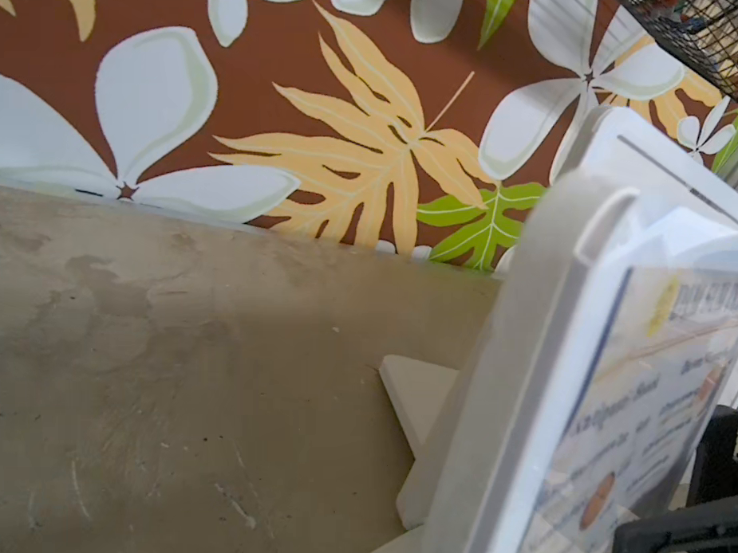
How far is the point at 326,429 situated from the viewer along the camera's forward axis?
313mm

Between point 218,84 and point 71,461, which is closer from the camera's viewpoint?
point 71,461

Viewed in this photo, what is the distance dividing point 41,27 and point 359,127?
19.8 cm

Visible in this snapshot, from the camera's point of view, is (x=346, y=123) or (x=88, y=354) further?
(x=346, y=123)

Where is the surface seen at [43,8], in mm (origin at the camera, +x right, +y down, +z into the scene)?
(-166, -133, 360)

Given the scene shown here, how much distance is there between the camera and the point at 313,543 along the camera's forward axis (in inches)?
9.94

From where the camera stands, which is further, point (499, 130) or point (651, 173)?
point (499, 130)

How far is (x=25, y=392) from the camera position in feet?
0.87

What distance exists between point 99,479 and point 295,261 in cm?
21.5

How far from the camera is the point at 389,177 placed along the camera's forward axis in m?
0.51

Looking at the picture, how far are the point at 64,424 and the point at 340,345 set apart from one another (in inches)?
6.29

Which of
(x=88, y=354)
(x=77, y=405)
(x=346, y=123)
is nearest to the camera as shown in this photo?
(x=77, y=405)

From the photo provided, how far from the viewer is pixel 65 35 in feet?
1.22

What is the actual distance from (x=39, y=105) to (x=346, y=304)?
207 millimetres

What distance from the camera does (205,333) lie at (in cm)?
33.4

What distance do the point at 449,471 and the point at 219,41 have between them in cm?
37.6

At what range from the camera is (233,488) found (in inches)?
10.30

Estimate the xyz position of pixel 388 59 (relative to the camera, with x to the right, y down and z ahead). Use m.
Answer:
(0.021, -0.157, 0.444)

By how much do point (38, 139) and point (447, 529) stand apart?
396 millimetres

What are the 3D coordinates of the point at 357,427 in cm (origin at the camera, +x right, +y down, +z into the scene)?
(-0.4, 8.4, 32.2)

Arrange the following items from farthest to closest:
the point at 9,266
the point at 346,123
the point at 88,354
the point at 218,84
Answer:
the point at 346,123 > the point at 218,84 > the point at 9,266 > the point at 88,354

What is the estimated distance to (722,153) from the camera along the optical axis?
70.5 cm

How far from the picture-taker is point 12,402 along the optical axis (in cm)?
25.8
